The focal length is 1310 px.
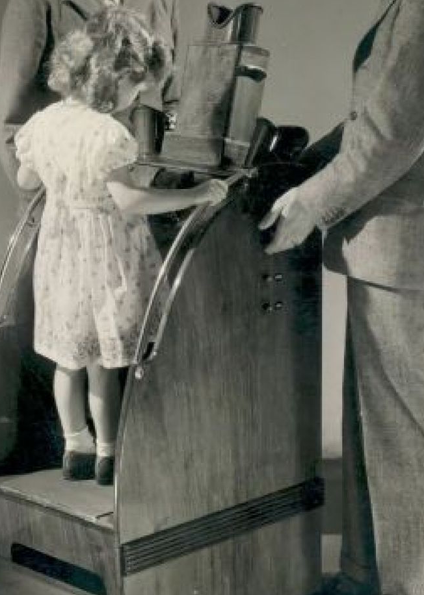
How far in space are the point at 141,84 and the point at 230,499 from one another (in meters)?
1.05

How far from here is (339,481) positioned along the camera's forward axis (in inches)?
178

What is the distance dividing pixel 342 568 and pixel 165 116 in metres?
1.35

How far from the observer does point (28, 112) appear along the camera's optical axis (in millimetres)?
3684

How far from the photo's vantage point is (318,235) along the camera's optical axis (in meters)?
3.47

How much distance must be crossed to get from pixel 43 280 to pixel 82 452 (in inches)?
18.0

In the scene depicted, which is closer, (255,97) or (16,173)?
(255,97)

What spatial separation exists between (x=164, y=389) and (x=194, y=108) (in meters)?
0.71

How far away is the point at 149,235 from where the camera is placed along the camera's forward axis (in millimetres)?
3251

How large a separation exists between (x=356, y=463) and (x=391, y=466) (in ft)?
0.89

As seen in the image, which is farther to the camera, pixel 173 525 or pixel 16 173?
pixel 16 173

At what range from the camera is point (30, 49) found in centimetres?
361

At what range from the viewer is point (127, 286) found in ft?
10.4

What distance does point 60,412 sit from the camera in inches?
132

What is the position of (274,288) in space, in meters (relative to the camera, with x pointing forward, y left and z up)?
(3.32, -0.16, 0.02)

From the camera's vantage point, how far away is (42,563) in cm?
339

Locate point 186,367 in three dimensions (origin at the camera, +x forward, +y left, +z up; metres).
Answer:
(3.12, 0.06, -0.17)

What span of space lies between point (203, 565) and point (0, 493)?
57 centimetres

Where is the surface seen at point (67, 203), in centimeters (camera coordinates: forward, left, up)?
(317, 35, 23)

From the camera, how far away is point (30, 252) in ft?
11.3
